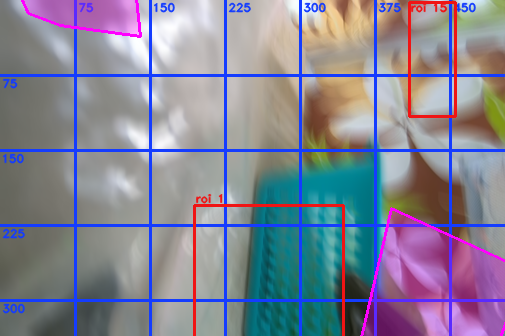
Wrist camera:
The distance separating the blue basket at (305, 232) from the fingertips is 0.122 m.
